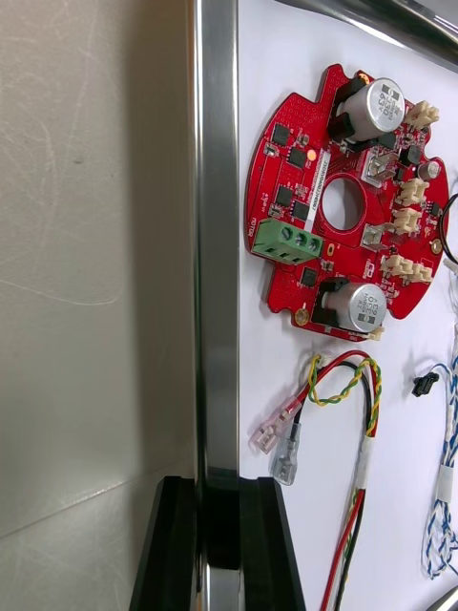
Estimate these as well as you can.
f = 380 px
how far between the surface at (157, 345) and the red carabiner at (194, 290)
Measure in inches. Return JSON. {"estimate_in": null}
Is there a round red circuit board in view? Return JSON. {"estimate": true}
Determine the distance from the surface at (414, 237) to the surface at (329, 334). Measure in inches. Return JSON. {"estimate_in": 2.0}
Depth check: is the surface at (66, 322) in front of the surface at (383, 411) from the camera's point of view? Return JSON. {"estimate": true}
